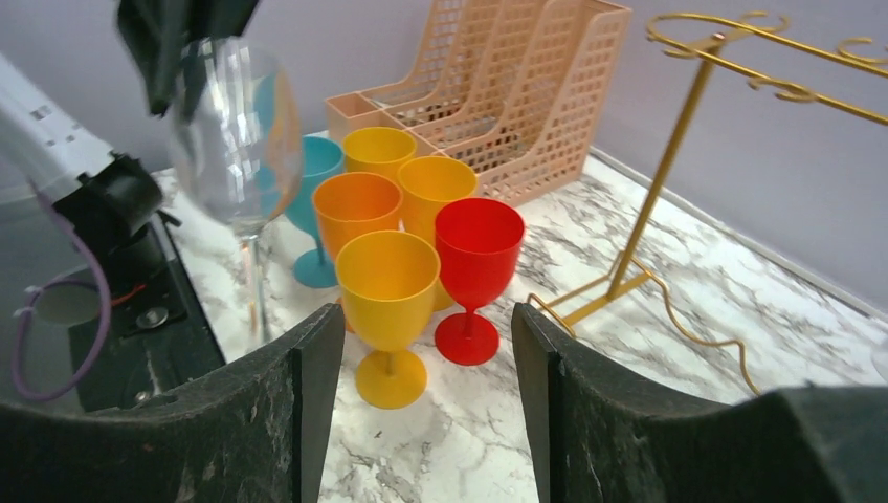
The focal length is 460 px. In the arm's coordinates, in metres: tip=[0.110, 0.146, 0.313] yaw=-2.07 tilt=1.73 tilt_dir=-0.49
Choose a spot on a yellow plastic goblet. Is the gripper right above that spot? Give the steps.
Yellow plastic goblet: at (386, 261)
Going straight down, the gripper lands: below the picture
Offset right in the picture ~ -0.035 m
Offset up in the picture ~ 0.203 m
Picture right, in the arm's axes = (cos(yaw), sin(yaw)) = (cos(-2.07), sin(-2.07)) = (-0.479, -0.878)
Picture up, in the arm's axes = (-sin(yaw), cos(yaw)) = (0.878, -0.479)
Move = offset right * picture right + offset up * picture up = -0.035 * (-0.479, -0.878) + 0.203 * (0.878, -0.479) = (0.195, -0.067) m
Goal = tip + move = (0.110, 0.146) + (0.195, -0.067) = (0.305, 0.079) m
Distance to move = sqrt(0.195**2 + (-0.067)**2) = 0.206 m
Lined up (within 0.02 m)? 0.206 >= 0.02, so no
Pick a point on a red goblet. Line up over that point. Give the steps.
Red goblet: at (479, 225)
Going straight down, the gripper lands: below the picture
Offset right in the picture ~ 0.050 m
Offset up in the picture ~ 0.260 m
Picture right, in the arm's axes = (cos(yaw), sin(yaw)) = (cos(-2.07), sin(-2.07)) = (-0.479, -0.878)
Picture up, in the arm's axes = (-sin(yaw), cos(yaw)) = (0.878, -0.479)
Move = offset right * picture right + offset up * picture up = 0.050 * (-0.479, -0.878) + 0.260 * (0.878, -0.479) = (0.204, -0.168) m
Goal = tip + move = (0.110, 0.146) + (0.204, -0.168) = (0.314, -0.022) m
Distance to move = sqrt(0.204**2 + (-0.168)**2) = 0.264 m
Already lined up (within 0.02 m)? 0.264 >= 0.02, so no
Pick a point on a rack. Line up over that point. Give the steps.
Rack: at (704, 49)
Going straight down, the gripper lands: below the picture
Offset right in the picture ~ 0.186 m
Offset up in the picture ~ 0.231 m
Picture right, in the arm's axes = (cos(yaw), sin(yaw)) = (cos(-2.07), sin(-2.07)) = (-0.479, -0.878)
Picture up, in the arm's axes = (-sin(yaw), cos(yaw)) = (0.878, -0.479)
Move = offset right * picture right + offset up * picture up = 0.186 * (-0.479, -0.878) + 0.231 * (0.878, -0.479) = (0.114, -0.274) m
Goal = tip + move = (0.110, 0.146) + (0.114, -0.274) = (0.224, -0.128) m
Distance to move = sqrt(0.114**2 + (-0.274)**2) = 0.297 m
Already lined up (within 0.02 m)? 0.297 >= 0.02, so no
